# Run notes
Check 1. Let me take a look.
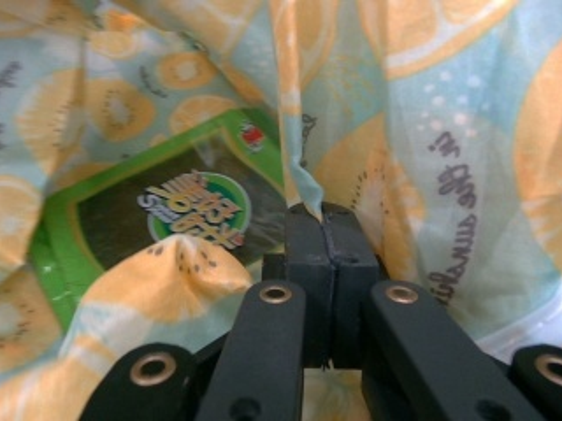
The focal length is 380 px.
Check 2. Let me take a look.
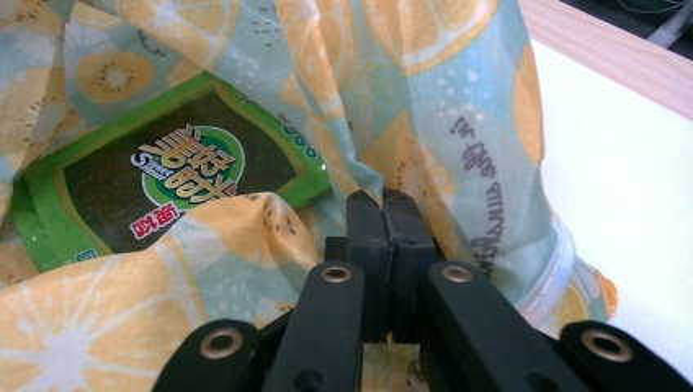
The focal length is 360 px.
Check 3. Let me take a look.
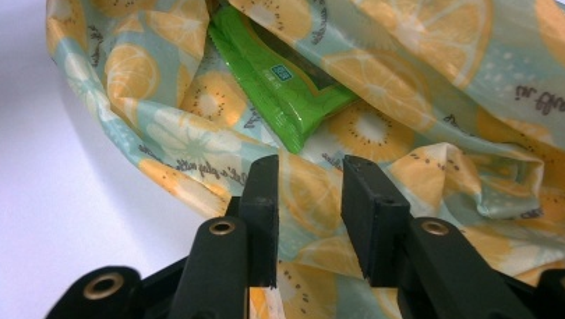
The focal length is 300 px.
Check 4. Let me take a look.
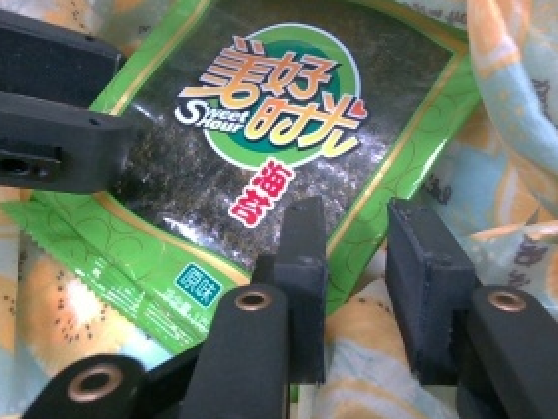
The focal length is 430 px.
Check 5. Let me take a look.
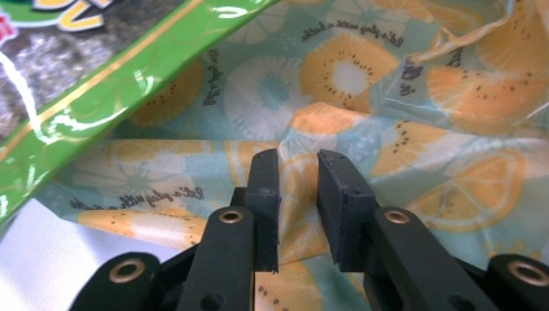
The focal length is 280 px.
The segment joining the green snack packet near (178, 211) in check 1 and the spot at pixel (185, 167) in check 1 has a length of 1.1 in.
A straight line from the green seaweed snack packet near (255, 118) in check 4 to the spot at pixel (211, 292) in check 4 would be 2.1 in long.
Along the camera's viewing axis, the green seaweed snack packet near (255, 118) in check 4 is 5.0 in out.
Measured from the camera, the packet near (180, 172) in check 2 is 6.9 in away.
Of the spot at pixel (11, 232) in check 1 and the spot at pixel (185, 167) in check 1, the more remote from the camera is the spot at pixel (185, 167) in check 1.
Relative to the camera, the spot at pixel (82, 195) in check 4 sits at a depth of 4.6 in.
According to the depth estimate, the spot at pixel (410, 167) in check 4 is 3.7 in from the camera.
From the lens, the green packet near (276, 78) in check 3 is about 6.4 in away.
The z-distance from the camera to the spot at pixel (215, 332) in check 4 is 2.4 in.
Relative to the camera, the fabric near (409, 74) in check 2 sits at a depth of 3.0 in.
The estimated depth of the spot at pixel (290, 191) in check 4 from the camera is 4.6 in.
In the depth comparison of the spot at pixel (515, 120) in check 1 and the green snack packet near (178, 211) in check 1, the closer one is the spot at pixel (515, 120) in check 1.
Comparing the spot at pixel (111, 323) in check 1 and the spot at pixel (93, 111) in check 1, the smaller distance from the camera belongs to the spot at pixel (111, 323) in check 1.
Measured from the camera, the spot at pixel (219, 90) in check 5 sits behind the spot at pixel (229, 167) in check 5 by 1.4 in.
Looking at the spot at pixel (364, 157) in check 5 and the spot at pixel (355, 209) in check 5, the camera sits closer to the spot at pixel (355, 209) in check 5.
